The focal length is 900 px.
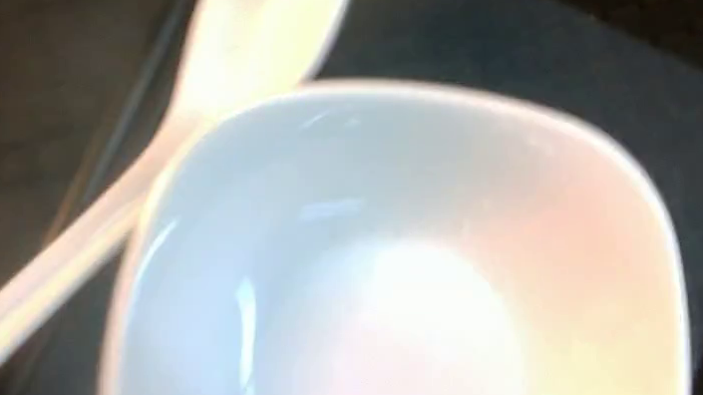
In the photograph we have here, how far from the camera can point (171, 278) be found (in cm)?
21.6

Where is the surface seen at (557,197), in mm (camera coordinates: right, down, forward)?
(52, 0, 231)

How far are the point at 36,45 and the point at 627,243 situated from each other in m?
0.175

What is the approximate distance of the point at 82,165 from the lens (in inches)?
10.16

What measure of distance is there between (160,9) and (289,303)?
0.325 feet

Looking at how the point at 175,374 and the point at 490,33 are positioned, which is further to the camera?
the point at 490,33

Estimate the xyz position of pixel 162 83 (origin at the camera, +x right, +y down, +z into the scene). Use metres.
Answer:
(-0.055, -0.033, 0.267)

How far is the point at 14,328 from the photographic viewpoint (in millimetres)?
215

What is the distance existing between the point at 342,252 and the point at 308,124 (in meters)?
0.038

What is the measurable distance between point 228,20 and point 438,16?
2.56 inches

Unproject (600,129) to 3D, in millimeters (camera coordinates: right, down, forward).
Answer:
(73, -20, 268)

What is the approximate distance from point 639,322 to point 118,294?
0.125 m

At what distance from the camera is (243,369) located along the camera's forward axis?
232 mm

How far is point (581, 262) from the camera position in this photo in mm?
229

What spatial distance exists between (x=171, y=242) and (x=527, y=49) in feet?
0.411

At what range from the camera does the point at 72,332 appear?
9.58 inches

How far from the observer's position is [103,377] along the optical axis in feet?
0.664

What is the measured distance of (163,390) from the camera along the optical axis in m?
0.211

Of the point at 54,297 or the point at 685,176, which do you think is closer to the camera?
the point at 54,297

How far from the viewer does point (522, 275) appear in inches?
9.43
